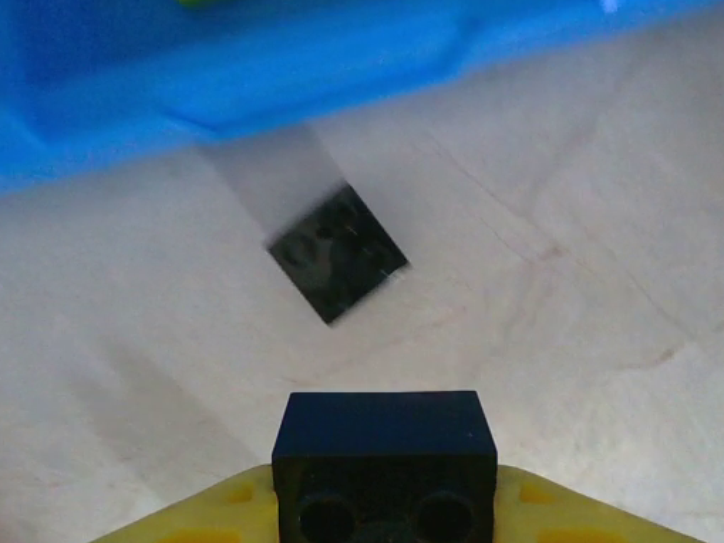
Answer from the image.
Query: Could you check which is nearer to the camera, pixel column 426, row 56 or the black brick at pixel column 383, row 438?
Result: The black brick at pixel column 383, row 438
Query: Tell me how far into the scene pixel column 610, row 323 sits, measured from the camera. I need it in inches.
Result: 7.3 in
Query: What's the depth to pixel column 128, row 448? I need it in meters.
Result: 0.192 m
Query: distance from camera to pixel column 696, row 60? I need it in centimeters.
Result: 17.9 cm
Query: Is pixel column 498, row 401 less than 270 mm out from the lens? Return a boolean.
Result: True
